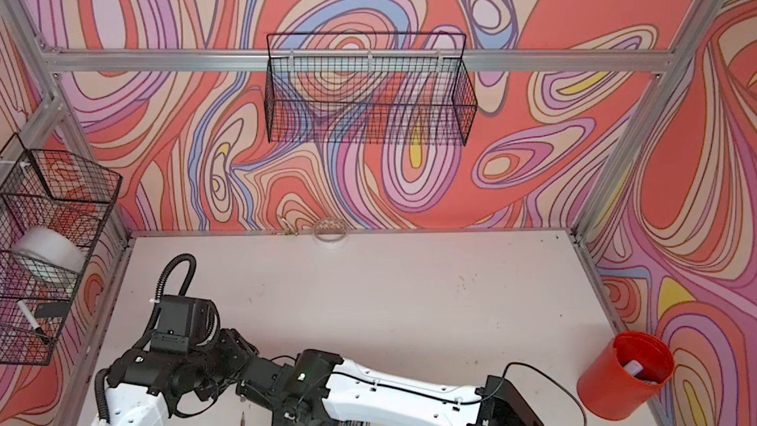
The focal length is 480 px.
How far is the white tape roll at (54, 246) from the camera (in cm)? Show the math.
Real size ≈ 10.8 cm
Edges: (23, 233), (85, 260)
Size in the image = √((85 - 23)² + (260 - 233)²) = 68 px
Distance = focal length · real size / size in the image = 480 · 10.8 / 68 = 76.2 cm
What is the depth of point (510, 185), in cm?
115.4
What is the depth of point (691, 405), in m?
0.90
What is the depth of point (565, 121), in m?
1.03
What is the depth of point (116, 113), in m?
1.01
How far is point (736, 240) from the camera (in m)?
0.79
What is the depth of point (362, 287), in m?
1.12
